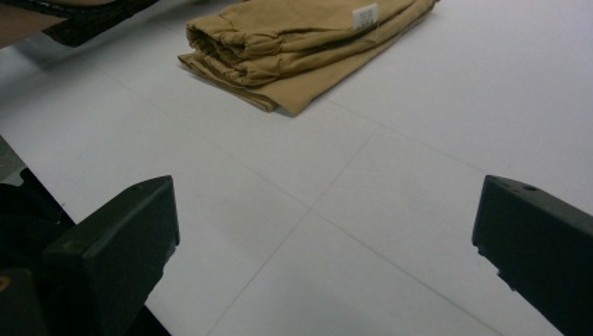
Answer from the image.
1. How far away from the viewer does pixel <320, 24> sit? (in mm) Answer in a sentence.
The depth of pixel <320, 24> is 310 mm.
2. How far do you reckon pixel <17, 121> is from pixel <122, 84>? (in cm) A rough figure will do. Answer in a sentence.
The 3D distance between pixel <17, 121> and pixel <122, 84> comes to 10 cm.
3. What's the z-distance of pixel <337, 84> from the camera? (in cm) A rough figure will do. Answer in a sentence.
The distance between the lens and pixel <337, 84> is 28 cm.
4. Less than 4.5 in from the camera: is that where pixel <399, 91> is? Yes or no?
no
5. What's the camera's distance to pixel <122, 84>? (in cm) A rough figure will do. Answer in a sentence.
Relative to the camera, pixel <122, 84> sits at a depth of 31 cm.
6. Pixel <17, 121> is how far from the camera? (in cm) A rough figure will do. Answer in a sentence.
The range from the camera to pixel <17, 121> is 29 cm.
